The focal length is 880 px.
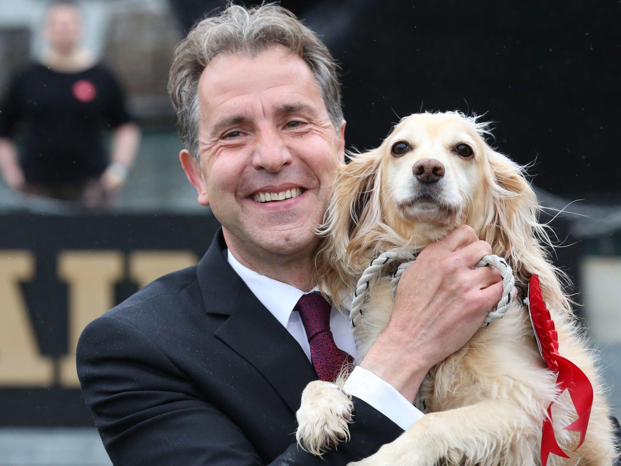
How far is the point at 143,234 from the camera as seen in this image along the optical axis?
557cm

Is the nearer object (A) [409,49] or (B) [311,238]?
(B) [311,238]

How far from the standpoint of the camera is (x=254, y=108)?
249 centimetres

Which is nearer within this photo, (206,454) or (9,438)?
(206,454)

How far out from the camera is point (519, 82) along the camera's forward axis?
21.9ft

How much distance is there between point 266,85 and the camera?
8.23 feet

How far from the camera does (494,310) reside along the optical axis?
2.30m

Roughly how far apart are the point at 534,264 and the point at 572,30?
431cm

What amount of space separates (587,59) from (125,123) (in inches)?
133

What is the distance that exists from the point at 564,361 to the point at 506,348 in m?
0.16

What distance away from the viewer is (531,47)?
652cm

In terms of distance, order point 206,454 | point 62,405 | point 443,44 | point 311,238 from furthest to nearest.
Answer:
point 443,44 → point 62,405 → point 311,238 → point 206,454

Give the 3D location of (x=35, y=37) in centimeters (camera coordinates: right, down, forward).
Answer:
(-313, -222, 1004)

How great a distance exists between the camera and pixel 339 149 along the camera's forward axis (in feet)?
9.12

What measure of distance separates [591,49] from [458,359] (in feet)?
15.0

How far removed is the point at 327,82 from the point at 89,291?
331 centimetres

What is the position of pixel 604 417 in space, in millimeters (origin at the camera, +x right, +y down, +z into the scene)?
(831, 522, 2500)

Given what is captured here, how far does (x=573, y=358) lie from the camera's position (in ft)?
7.97

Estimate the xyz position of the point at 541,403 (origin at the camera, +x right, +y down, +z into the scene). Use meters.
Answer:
(0.59, 0.44, 2.27)

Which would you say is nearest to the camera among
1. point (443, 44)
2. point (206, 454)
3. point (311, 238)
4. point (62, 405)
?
point (206, 454)

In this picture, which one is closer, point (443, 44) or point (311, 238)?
point (311, 238)

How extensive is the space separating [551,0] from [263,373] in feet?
16.4

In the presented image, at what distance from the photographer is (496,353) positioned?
2.32m
